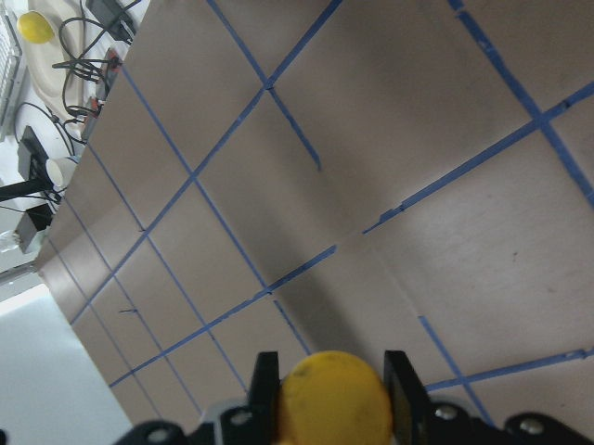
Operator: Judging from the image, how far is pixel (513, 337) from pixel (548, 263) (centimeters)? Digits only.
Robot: 10.7
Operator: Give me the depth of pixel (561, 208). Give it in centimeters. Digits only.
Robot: 43.1
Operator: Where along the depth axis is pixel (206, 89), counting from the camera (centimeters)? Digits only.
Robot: 66.6
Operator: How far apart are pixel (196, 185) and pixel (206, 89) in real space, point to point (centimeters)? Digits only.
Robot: 17.6
